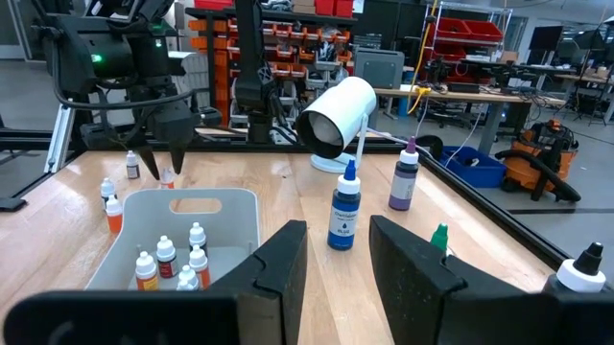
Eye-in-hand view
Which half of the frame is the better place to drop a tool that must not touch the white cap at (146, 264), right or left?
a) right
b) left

a

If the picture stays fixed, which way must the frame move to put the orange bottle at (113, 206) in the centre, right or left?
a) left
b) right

a

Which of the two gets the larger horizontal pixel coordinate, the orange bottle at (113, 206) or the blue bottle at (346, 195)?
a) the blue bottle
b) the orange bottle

a

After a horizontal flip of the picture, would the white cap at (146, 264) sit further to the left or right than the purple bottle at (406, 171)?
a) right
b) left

a

